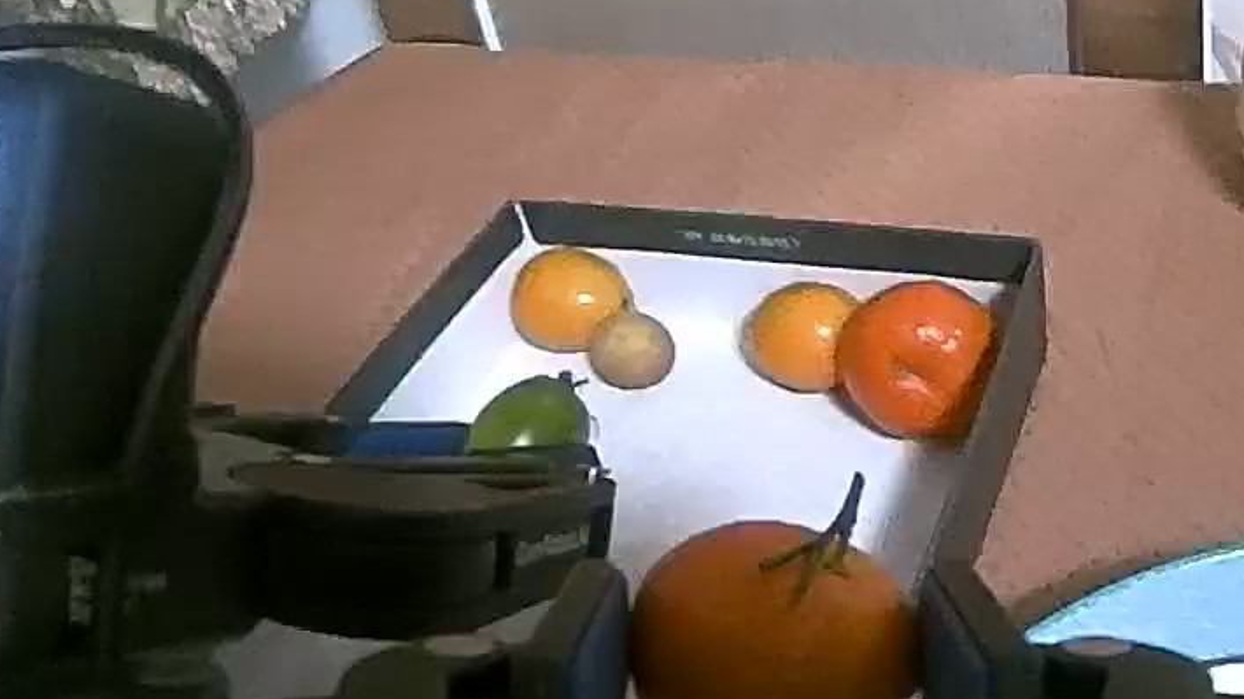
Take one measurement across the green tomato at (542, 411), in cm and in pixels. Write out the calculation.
Real span ≈ 2.7 cm
Edge pixels: (475, 417), (585, 408)
Span in the image = √((585 − 475)² + (417 − 408)²) = 110 px
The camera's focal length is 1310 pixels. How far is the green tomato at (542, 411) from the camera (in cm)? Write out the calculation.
Distance from the camera = focal length × real span ÷ span in the image = 1310 × 2.7 ÷ 110 = 32.2 cm
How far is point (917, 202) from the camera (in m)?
0.443
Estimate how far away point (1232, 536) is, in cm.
30.4
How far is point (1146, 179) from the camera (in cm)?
43.1
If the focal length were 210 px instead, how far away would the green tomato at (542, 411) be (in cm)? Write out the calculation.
Distance from the camera = focal length × real span ÷ span in the image = 210 × 2.7 ÷ 110 = 5.2 cm
